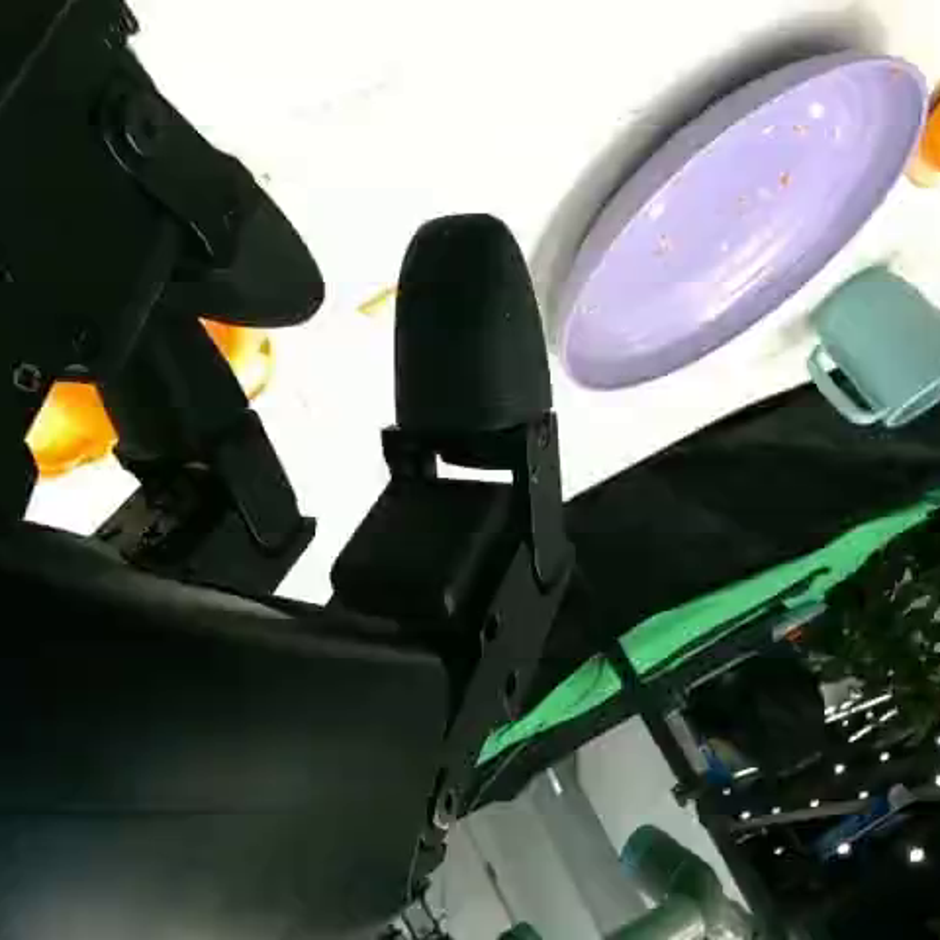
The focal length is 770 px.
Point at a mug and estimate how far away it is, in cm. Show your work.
Position in the image: (901, 357)
Endpoints: (831, 401), (933, 307)
Apparent span = sqrt((933 - 831)**2 + (401 - 307)**2) = 139 px
Real span ~ 9.1 cm
Distance from the camera = focal length * real span / apparent span = 770 * 9.1 / 139 = 50.4 cm
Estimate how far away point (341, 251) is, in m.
0.265
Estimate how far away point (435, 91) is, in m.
0.229
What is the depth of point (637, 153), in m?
0.299
